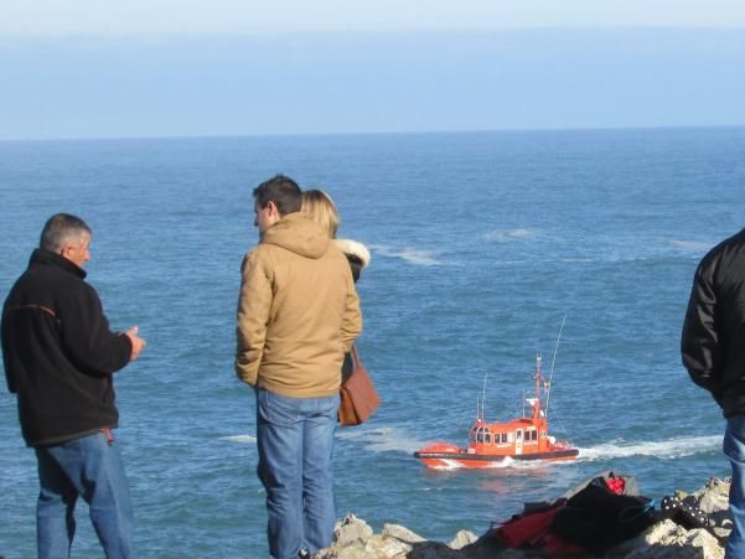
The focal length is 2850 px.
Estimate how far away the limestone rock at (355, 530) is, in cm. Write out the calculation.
Endpoints: (334, 532), (374, 532)
Actual size ~ 29.2 cm
Size in the image = 374 - 334 = 40 px
Distance from the camera = focal length * actual size / size in the image = 2850 * 29.2 / 40 = 2080.5 cm
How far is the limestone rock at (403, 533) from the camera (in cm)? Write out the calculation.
Endpoints: (382, 526), (425, 540)
Actual size ~ 34.0 cm
Size in the image = sqrt((425 - 382)**2 + (540 - 526)**2) = 45 px
Distance from the camera = focal length * actual size / size in the image = 2850 * 34.0 / 45 = 2153.3 cm
